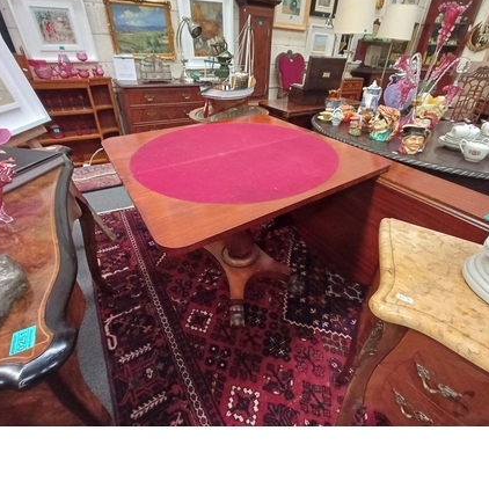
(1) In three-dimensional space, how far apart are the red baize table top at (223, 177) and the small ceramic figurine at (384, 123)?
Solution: 85.3 cm or so.
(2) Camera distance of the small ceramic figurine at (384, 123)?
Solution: Somewhere near 137.8 cm.
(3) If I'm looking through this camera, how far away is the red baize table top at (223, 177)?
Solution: I'd estimate 92.4 cm.
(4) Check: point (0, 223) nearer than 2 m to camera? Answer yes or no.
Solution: Yes
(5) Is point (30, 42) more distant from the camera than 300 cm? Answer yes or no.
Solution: No
